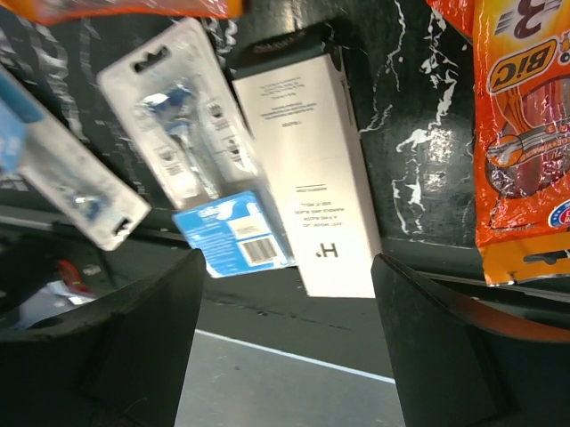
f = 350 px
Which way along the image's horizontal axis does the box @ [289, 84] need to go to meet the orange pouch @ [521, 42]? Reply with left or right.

right

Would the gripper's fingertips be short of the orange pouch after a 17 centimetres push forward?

no

